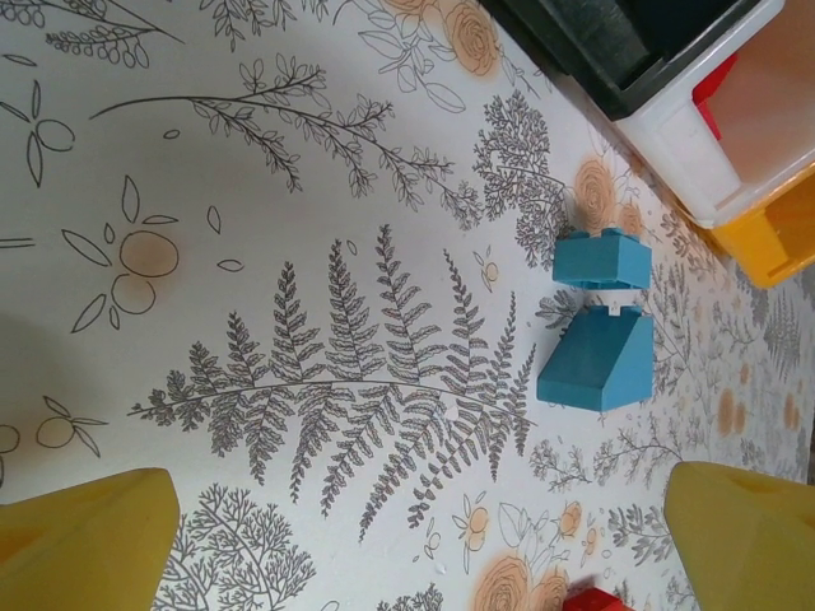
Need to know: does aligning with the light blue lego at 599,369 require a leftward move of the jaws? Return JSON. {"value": false}
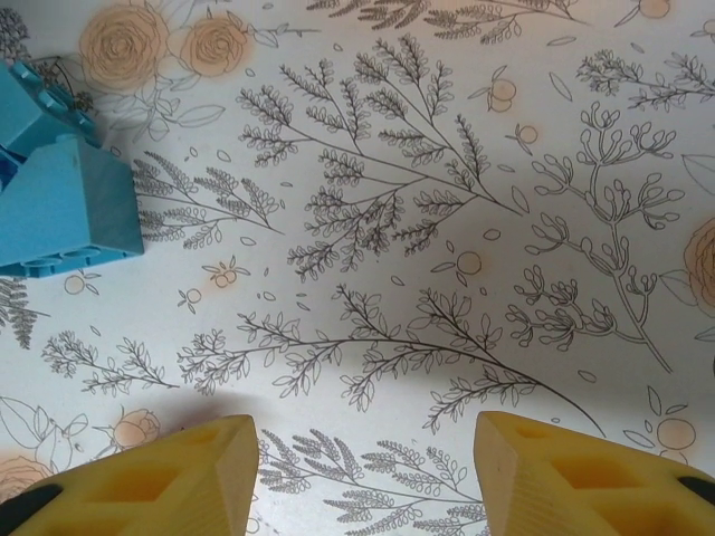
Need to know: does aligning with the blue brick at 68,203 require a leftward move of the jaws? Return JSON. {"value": true}
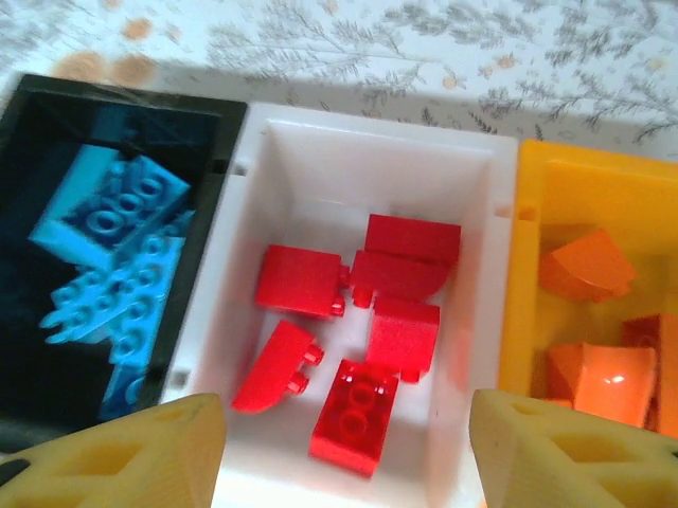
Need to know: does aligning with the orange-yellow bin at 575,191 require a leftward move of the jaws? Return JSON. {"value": false}
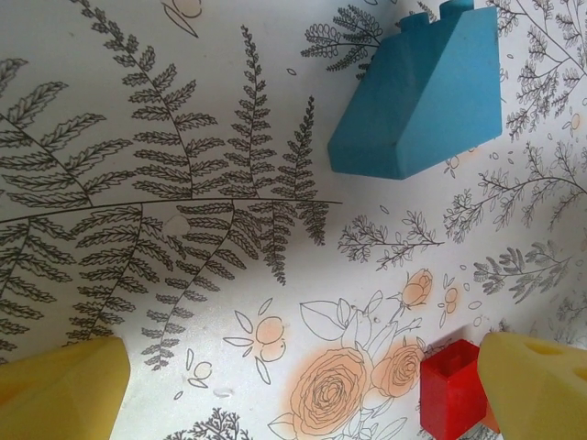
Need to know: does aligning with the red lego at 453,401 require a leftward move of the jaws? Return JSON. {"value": false}
